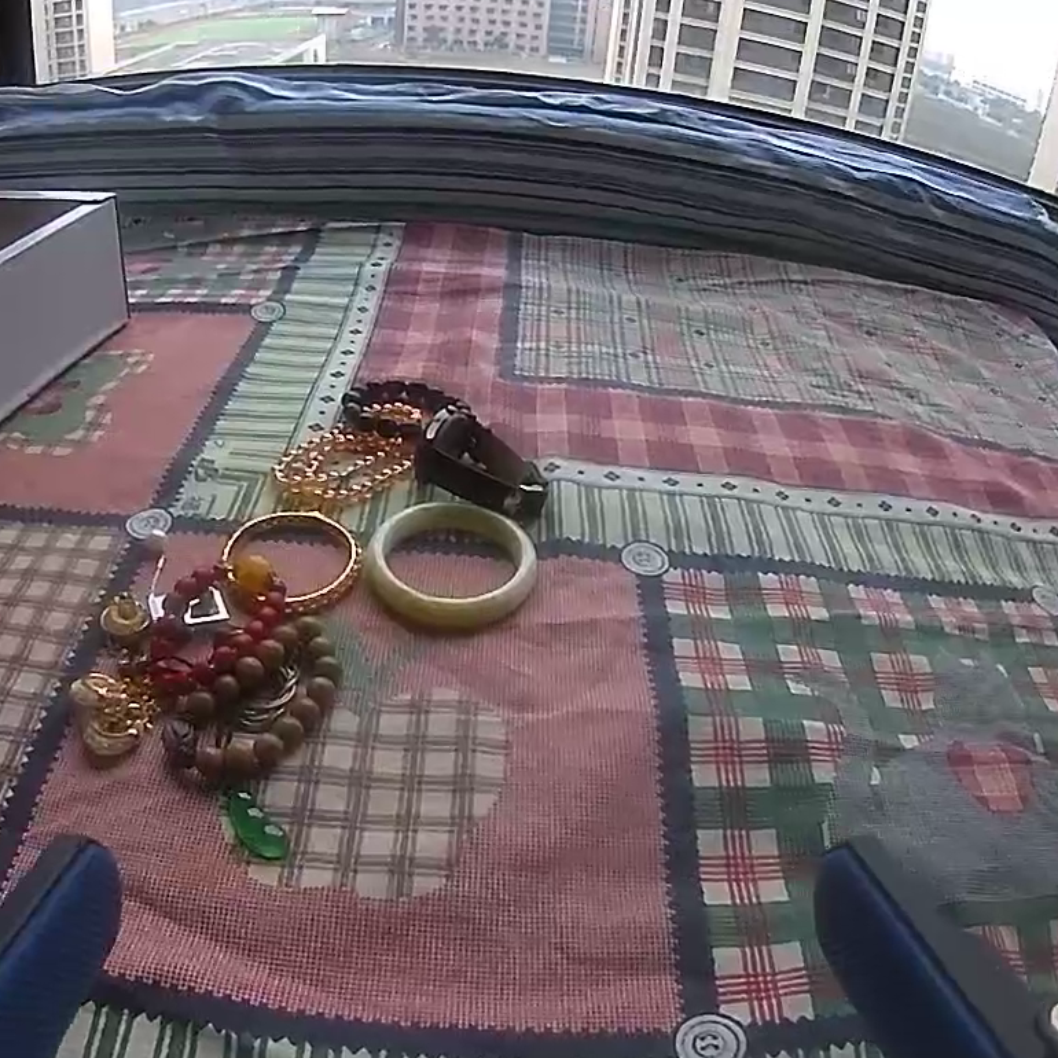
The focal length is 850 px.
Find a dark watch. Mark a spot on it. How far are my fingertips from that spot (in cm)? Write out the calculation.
Where the fingertips would meet: pixel (471, 822), depth ≈ 12.9 cm
Dark watch: pixel (465, 460), depth ≈ 44.6 cm
Forward = object depth − fingertip depth = 44.6 − 12.9 = 31.7 cm
Right of the fingertips ≈ -0.1 cm
Down from the fingertips ≈ -10.5 cm
Distance = √(forward² + right² + down²) = √(31.7² + (-0.1)² + (-10.5)²) = 33.4 cm
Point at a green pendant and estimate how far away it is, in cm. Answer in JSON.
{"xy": [259, 831], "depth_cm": 28.6}
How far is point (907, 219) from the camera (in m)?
0.670
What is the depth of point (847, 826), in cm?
29.4
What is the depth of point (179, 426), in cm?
46.8
